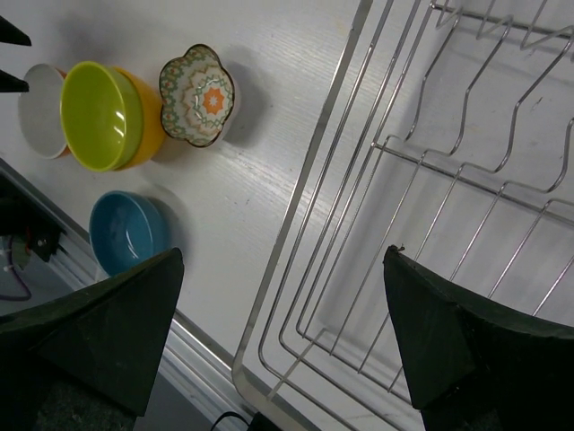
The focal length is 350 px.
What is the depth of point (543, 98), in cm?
25.2
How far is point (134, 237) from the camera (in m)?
0.466
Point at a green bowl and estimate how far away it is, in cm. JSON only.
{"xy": [100, 107], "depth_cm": 40.1}
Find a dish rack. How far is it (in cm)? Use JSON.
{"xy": [437, 156], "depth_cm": 28.9}
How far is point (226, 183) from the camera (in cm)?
39.4
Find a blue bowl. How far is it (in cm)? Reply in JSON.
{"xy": [128, 228], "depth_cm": 46.6}
